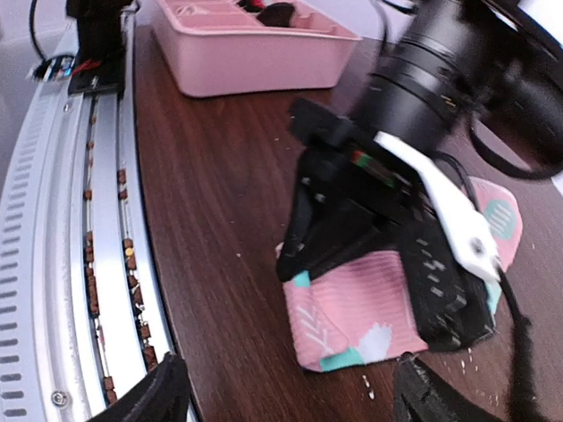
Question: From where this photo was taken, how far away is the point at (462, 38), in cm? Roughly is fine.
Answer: 12

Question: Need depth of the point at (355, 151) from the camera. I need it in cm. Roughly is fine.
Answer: 12

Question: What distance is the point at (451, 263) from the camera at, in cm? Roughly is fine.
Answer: 9

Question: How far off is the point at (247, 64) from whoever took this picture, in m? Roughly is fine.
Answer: 0.30

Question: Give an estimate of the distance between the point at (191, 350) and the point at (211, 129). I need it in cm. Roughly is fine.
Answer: 20

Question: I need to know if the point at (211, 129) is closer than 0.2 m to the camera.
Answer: No.

